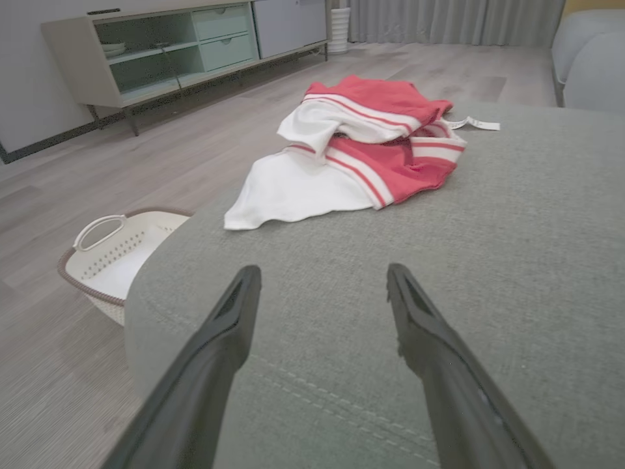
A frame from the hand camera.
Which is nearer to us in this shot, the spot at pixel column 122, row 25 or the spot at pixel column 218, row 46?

The spot at pixel column 122, row 25

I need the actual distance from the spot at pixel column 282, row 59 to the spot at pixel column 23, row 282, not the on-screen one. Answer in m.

2.74 metres

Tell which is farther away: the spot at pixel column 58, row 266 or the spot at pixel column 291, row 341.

The spot at pixel column 58, row 266

